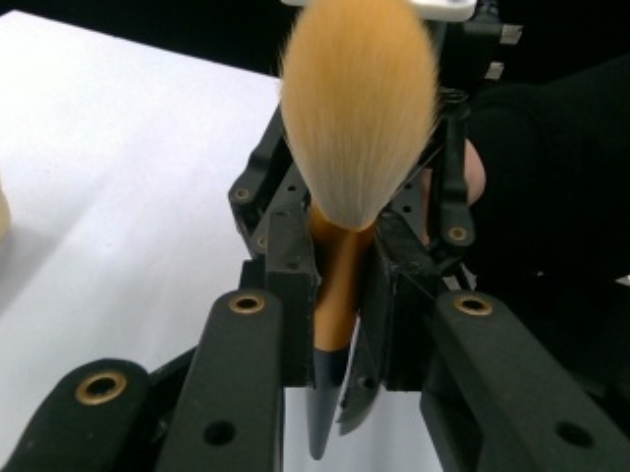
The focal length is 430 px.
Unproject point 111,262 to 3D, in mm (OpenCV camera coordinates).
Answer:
(-134, 17, 273)

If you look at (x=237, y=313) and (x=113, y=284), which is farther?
(x=113, y=284)

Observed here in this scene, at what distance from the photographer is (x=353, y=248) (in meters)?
0.09

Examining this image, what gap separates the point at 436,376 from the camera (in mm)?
78

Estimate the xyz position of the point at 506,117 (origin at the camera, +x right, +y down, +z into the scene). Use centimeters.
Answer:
(11.9, -7.4, 27.2)

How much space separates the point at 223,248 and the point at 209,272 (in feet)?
0.08

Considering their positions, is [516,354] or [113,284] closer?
[516,354]

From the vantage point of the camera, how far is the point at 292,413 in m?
0.23

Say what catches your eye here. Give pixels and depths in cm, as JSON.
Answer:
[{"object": "brush", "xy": [341, 244], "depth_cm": 9.3}]

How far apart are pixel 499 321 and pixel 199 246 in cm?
25.5

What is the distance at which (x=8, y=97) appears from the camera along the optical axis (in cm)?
36.4

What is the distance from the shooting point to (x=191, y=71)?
47.1 cm

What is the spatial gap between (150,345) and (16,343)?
0.230 ft

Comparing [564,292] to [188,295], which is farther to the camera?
[564,292]

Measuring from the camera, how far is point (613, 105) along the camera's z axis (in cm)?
28.3

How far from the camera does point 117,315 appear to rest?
248mm

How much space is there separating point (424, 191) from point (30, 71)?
42.0cm

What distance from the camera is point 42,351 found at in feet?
0.73
